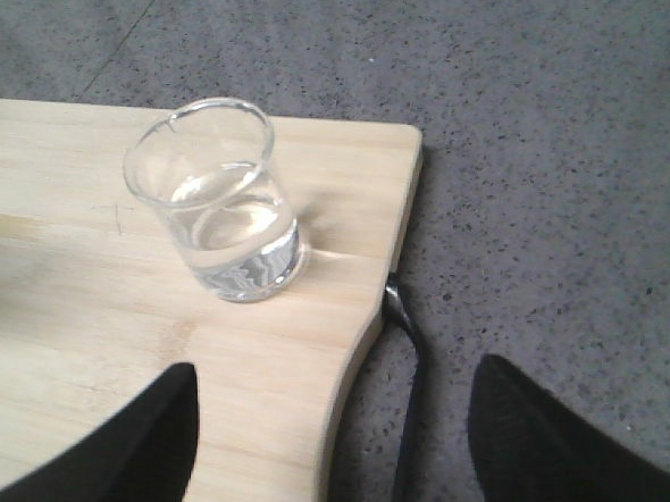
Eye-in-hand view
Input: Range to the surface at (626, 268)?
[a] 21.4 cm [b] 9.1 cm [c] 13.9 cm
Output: [a] 21.4 cm
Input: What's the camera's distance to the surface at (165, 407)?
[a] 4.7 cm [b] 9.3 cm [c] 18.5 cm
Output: [b] 9.3 cm
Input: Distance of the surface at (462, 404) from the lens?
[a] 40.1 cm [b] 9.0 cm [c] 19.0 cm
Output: [c] 19.0 cm
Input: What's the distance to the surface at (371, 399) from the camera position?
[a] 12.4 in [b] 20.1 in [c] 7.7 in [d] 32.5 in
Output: [c] 7.7 in
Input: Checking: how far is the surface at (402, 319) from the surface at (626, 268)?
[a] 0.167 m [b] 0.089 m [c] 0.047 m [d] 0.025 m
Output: [b] 0.089 m
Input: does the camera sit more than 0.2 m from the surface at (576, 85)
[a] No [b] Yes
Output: [b] Yes
